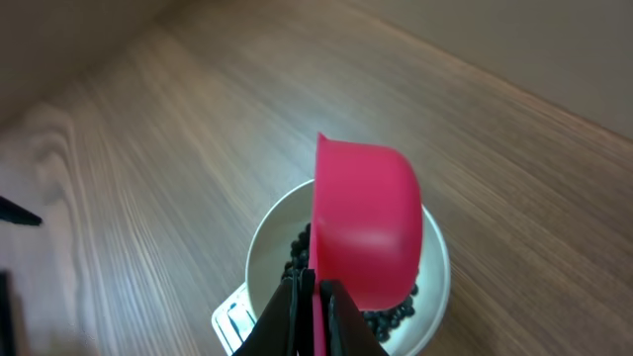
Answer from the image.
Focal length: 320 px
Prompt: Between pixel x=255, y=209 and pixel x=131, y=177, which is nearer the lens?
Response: Pixel x=255, y=209

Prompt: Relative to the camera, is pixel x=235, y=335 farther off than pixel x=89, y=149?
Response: No

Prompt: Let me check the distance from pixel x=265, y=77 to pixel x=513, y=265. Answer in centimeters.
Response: 44.9 centimeters

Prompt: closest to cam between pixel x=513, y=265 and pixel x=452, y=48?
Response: Pixel x=513, y=265

